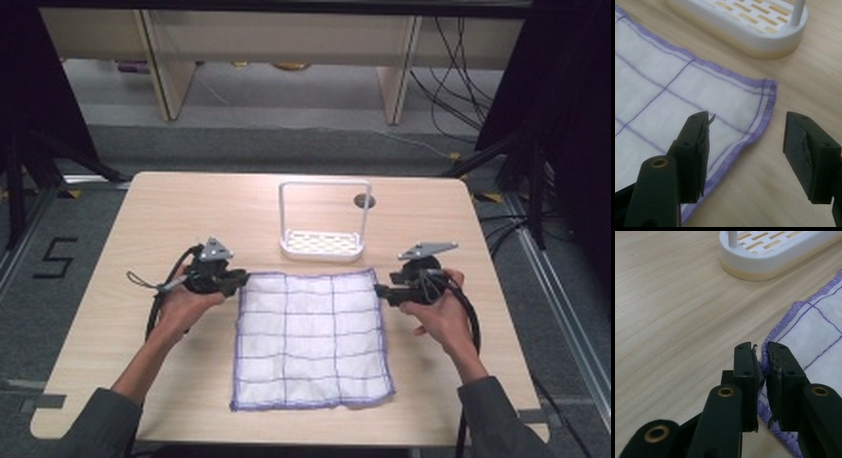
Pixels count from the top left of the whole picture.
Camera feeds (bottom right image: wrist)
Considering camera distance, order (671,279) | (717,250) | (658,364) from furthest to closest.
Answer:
(717,250) → (671,279) → (658,364)

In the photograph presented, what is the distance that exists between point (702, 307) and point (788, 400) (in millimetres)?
125

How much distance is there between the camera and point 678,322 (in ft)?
0.55

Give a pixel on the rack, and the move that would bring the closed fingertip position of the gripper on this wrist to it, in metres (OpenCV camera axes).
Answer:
(770, 254), offset (0.018, -0.083, 0.059)

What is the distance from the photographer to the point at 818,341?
15.3 cm

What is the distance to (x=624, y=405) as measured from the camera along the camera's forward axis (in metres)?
0.14

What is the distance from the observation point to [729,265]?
187 millimetres

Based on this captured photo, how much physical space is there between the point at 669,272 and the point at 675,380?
0.11m

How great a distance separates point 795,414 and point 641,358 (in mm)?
120

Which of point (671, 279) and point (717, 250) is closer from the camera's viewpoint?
point (671, 279)

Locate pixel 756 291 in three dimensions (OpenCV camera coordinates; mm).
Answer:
(25, -48, 184)

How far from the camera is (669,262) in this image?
0.21m

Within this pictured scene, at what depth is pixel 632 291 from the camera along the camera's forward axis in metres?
0.19

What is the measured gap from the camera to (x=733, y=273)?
0.624 ft

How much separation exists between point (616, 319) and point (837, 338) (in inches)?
6.98

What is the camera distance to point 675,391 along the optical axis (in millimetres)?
138

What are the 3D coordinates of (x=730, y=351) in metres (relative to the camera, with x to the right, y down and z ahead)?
(0.002, 0.005, 0.152)

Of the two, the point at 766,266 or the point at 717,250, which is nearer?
the point at 766,266
